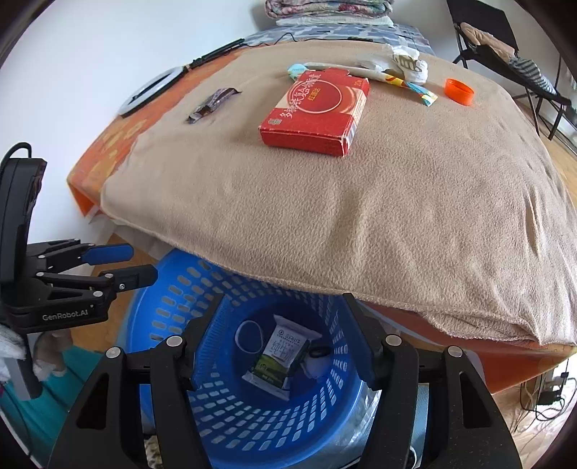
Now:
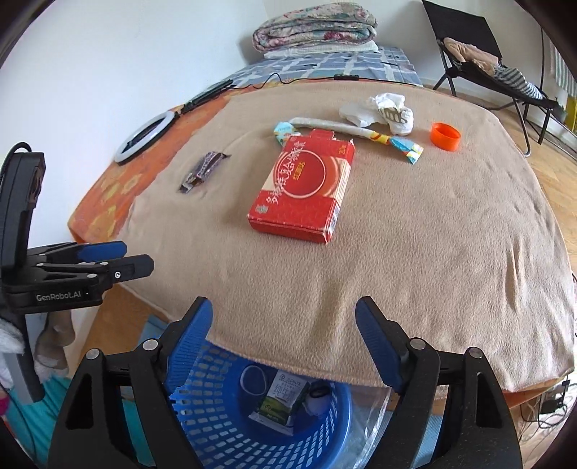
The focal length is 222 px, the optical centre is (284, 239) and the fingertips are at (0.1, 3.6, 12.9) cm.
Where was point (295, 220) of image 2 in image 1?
[310, 130]
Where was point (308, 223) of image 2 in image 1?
[324, 132]
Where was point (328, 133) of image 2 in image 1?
[343, 71]
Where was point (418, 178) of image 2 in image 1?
[434, 117]
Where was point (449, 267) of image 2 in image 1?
[471, 194]
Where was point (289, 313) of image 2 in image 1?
[301, 221]
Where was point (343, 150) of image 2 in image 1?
[359, 83]
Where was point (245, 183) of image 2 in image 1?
[256, 110]
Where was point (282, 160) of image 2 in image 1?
[296, 86]
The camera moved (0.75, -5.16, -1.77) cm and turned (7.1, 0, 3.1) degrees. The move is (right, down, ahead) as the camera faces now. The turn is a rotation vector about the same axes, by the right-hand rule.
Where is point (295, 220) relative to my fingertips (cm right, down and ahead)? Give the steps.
In image 1: (310, 130)
Lens distortion: too large to triangulate
Depth by eye: about 18.6 cm
Right of the camera = (x - centre x) * depth / focal length = (295 - 284) * 18.6 / 222 = 0.9 cm
Down from the camera = (y - centre y) * depth / focal length = (220 - 239) * 18.6 / 222 = -1.6 cm
From the fingertips = (right, down, depth) - fingertips = (0.9, -1.6, 18.6) - (0.1, 3.6, 12.9) = (0.8, -5.2, 5.7) cm
Between the fingers? no
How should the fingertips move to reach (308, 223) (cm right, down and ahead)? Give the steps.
In image 1: (324, 132)
Lens distortion: too large to triangulate
Depth by eye: about 18.2 cm
Right of the camera = (x - centre x) * depth / focal length = (308 - 284) * 18.2 / 222 = 2.0 cm
Down from the camera = (y - centre y) * depth / focal length = (223 - 239) * 18.2 / 222 = -1.3 cm
From the fingertips = (right, down, depth) - fingertips = (2.0, -1.3, 18.2) - (0.1, 3.6, 12.9) = (1.9, -4.9, 5.3) cm
Between the fingers? no
